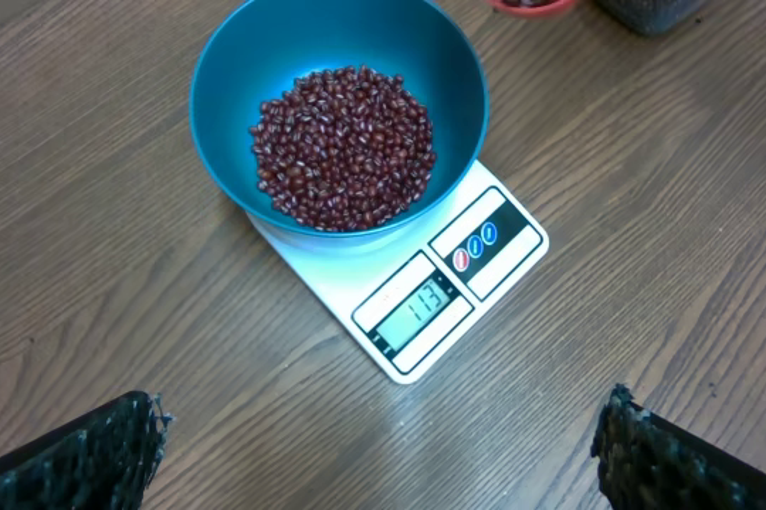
**Q: fingertip offset to the blue bowl seen at (282, 40) in gripper frame, in centimetres? No need to be exact. Digits only. Count left and down and forward as positive.**
(+7, -7, +26)

**Give the along-axis distance from the fingertip plane to the white scale seen at (407, 282). (in centimetres) No need to be exact. Digits only.**
20

**Say whether the white scale seen at (407, 282) is left of the gripper.**
no

